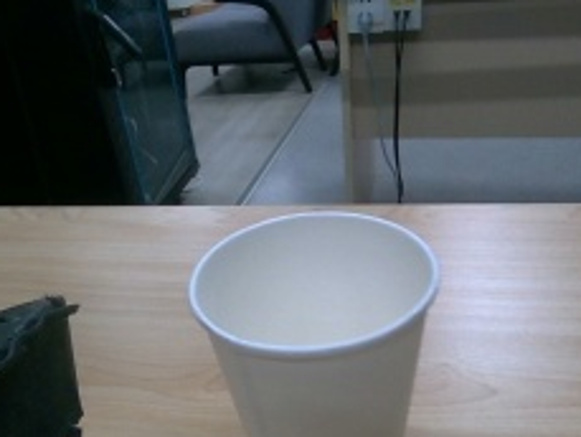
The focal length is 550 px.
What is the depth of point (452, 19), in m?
1.264
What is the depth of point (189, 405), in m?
0.250
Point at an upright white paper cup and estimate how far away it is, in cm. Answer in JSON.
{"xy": [313, 362], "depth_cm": 13.9}
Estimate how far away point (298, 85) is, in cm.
326.6
